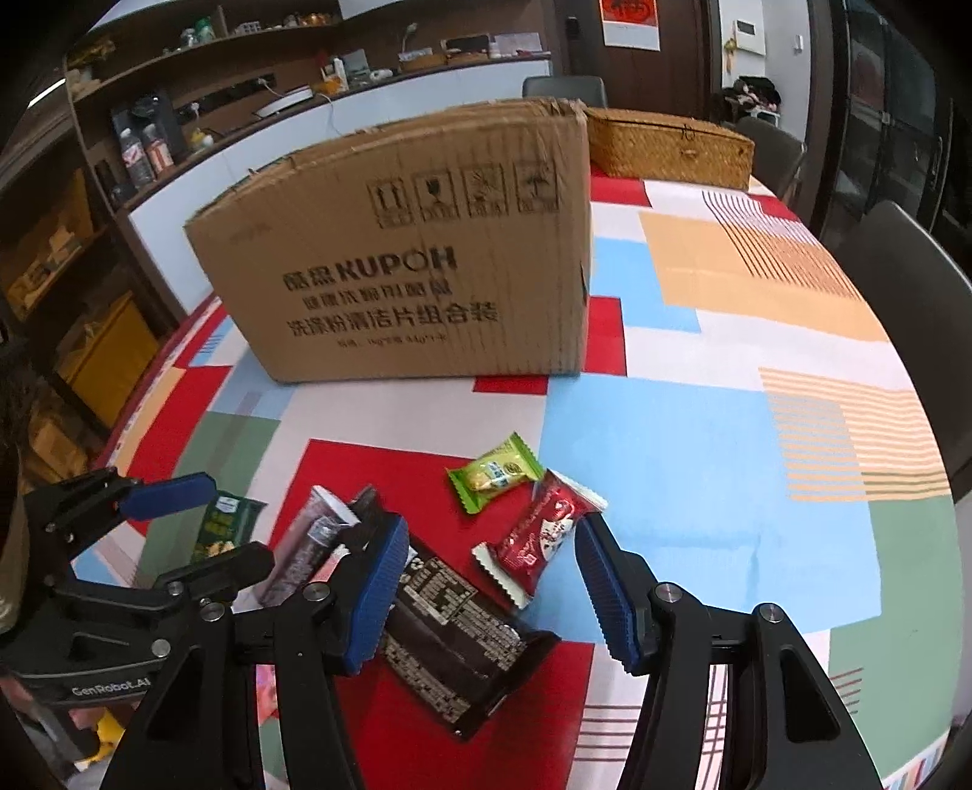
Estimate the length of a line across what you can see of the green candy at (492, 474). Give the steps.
Physical size ≈ 4.4 cm
Edges: (456, 493), (533, 453)
Size in the image = √((533 − 456)² + (493 − 453)²) = 87 px
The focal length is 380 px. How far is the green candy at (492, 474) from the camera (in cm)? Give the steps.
Distance = focal length × physical size ÷ size in the image = 380 × 4.4 ÷ 87 = 19.2 cm
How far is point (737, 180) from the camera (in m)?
0.401
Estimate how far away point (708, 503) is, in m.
0.168
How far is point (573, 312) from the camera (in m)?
0.184
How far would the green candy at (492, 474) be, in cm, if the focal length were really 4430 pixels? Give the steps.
Distance = focal length × physical size ÷ size in the image = 4430 × 4.4 ÷ 87 = 224.0 cm
